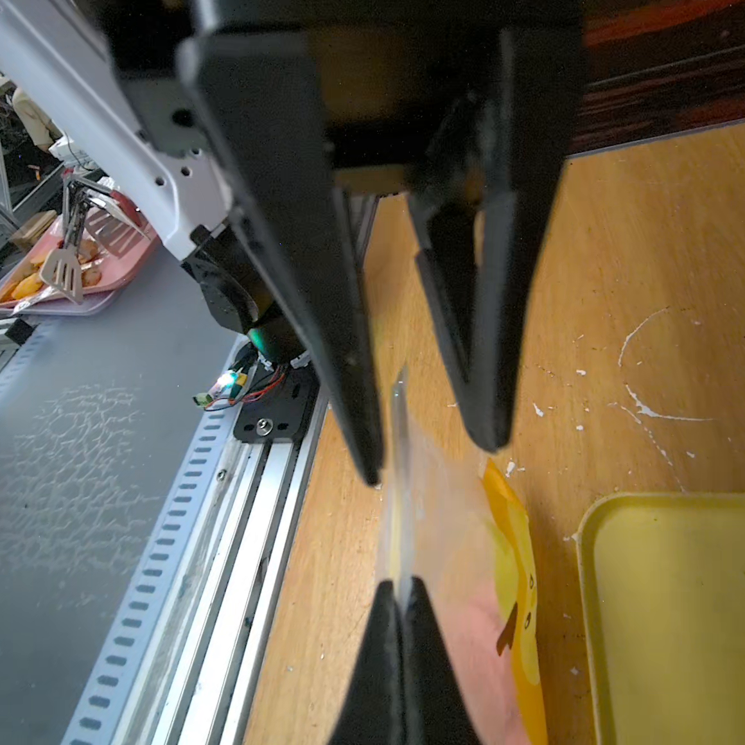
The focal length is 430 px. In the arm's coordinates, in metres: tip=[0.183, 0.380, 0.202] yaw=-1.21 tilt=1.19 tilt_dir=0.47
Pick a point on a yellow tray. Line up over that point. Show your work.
Yellow tray: at (688, 562)
Spot straight below the gripper: (486, 695)
Gap right in the picture: about 0.121 m
Gap up in the picture: about 0.054 m
Picture right, in the arm's axes = (cos(yaw), sin(yaw)) = (cos(-1.21), sin(-1.21)) = (0.353, -0.936)
Picture up, in the arm's axes = (-sin(yaw), cos(yaw)) = (0.936, 0.353)
Move = gap right * picture right + gap up * picture up = 0.121 * (0.353, -0.936) + 0.054 * (0.936, 0.353) = (0.093, -0.094) m
Goal = tip + move = (0.183, 0.380) + (0.093, -0.094) = (0.276, 0.286) m
Distance to move = sqrt(0.093^2 + (-0.094)^2) = 0.132 m
Lined up before moving (within 0.02 m)? 0.132 >= 0.02, so no
